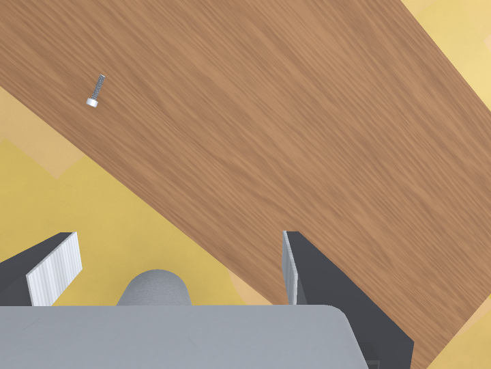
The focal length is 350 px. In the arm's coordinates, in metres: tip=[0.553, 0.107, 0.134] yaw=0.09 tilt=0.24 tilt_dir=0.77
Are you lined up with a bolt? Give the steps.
Bolt: pixel (95, 92)
Where the gripper would land: (179, 198)
Offset right in the image: about -0.049 m
Offset up in the image: about 0.071 m
Image right, in the arm's axes = (cos(yaw), sin(yaw)) = (cos(0.09), sin(0.09)) = (0.996, 0.090)
Image up, in the arm's axes = (-sin(yaw), cos(yaw)) = (-0.090, 0.996)
Move = offset right * image right + offset up * image up = -0.049 * (0.996, 0.090) + 0.071 * (-0.090, 0.996) = (-0.055, 0.066) m
Goal = tip + move = (0.553, 0.107) + (-0.055, 0.066) = (0.498, 0.173) m
Distance to move = sqrt((-0.055)^2 + 0.066^2) = 0.086 m
Lined up (within 0.02 m)? 0.086 >= 0.02, so no
